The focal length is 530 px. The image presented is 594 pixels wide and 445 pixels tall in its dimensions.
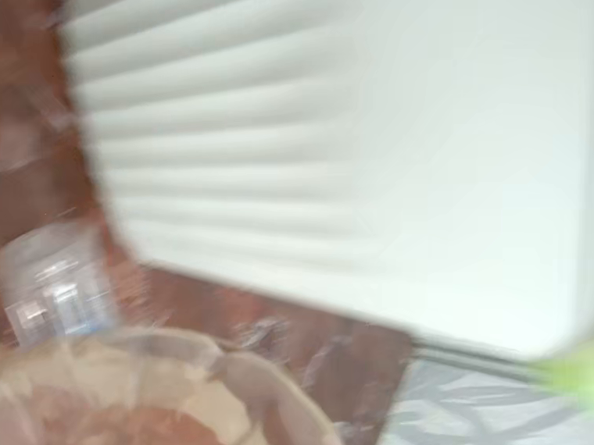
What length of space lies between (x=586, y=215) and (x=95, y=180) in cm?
27.5

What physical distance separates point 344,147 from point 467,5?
61 mm

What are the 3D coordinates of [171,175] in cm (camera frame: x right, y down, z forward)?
(-7.3, -2.6, 30.6)

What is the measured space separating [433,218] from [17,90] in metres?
0.251

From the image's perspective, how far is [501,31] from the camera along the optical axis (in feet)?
0.645

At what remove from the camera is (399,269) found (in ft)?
0.813

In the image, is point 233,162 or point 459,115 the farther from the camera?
point 233,162

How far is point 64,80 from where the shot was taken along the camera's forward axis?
1.125 ft

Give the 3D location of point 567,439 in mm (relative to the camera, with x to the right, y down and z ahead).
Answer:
(364, 297, 874)

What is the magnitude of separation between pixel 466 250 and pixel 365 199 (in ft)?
0.138

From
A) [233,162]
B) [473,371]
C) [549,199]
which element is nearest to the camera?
[549,199]

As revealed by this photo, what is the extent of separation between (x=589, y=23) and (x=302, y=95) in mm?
95

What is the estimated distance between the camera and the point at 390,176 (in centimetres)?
23.3

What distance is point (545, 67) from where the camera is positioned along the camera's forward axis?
0.193 m

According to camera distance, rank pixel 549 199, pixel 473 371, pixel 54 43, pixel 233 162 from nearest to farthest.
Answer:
pixel 549 199, pixel 233 162, pixel 54 43, pixel 473 371

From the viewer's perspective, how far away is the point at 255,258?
292 millimetres

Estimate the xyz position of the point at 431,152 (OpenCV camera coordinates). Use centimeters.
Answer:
(4.4, -2.2, 22.1)

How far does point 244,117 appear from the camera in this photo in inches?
10.36

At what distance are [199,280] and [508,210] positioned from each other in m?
0.309

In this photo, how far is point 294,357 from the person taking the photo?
24.75 inches

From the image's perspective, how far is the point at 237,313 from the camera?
20.79 inches

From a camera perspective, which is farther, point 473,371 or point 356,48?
point 473,371
